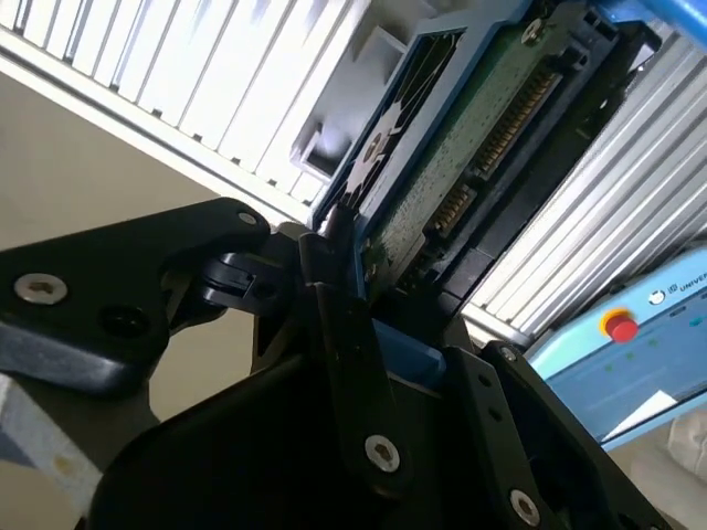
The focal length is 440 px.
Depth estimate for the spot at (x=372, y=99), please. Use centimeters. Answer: 39.0 cm
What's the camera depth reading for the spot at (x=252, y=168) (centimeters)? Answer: 42.6 cm
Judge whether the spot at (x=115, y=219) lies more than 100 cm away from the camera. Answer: no
